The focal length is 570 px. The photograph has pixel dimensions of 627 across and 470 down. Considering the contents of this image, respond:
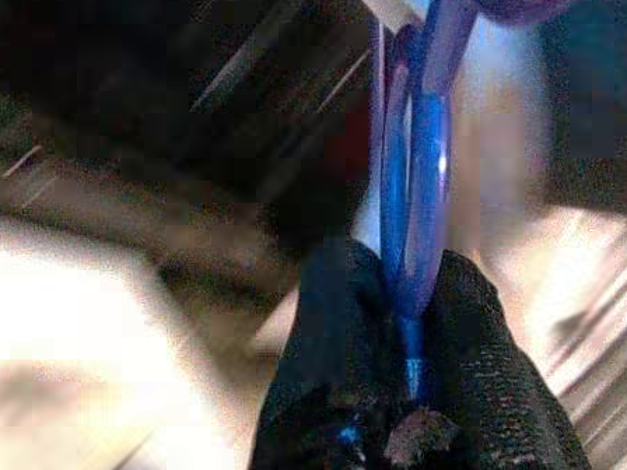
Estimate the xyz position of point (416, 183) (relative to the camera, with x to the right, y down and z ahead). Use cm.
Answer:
(1.3, -0.6, 6.9)

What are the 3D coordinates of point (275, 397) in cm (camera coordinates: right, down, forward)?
(-0.4, 1.9, 6.6)

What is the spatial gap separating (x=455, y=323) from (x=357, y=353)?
0.01 m

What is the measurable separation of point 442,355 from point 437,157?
0.079 feet

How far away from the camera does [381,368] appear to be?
6.5cm

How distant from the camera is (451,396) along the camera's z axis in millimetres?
63

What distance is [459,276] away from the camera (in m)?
0.08

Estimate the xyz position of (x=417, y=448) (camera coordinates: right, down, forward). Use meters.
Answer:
(0.011, 0.023, 0.060)

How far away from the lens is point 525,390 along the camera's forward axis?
6.3 cm

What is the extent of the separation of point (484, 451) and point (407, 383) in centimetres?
1.4

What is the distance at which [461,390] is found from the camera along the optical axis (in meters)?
0.06

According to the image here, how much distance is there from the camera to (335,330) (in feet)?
0.22

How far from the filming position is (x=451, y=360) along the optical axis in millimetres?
67

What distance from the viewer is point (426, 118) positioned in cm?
6.6

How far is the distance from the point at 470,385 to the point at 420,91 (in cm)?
3.4

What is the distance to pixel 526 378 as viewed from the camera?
6.5 centimetres
